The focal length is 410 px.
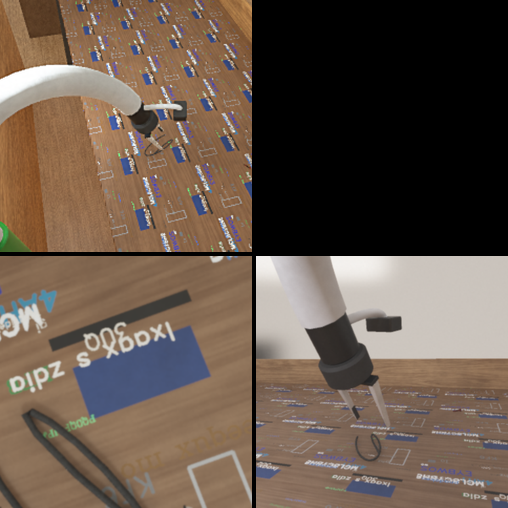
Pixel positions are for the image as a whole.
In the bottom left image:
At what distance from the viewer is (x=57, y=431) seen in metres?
0.192

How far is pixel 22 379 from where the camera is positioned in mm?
198

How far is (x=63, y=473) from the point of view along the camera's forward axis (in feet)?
0.634

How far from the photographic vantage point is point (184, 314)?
20.4 cm

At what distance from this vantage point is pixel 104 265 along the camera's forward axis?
0.675 feet

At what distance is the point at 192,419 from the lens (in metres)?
0.198

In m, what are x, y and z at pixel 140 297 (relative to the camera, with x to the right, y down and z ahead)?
(0.007, -0.042, 0.204)

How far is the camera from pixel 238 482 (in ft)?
0.640

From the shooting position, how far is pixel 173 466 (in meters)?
0.195

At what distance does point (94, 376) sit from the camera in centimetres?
19.9
